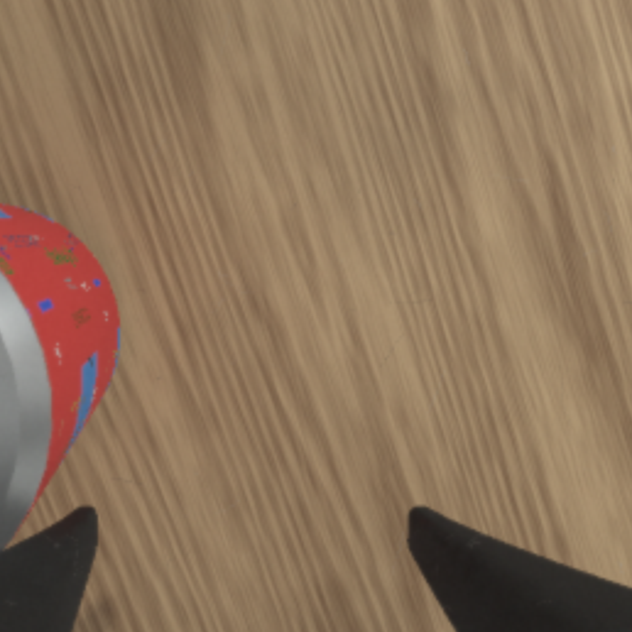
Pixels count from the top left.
farthest of point (3, 442) and point (549, 464): Point (549, 464).
point (559, 260) observed depth: 9 in.
point (554, 407) range from camera: 10 in.
point (425, 135) depth: 9 in.
distance between point (549, 464) and point (233, 625): 4 in.
distance point (3, 442) to point (554, 407): 7 in.
depth reading for point (233, 625): 9 in.
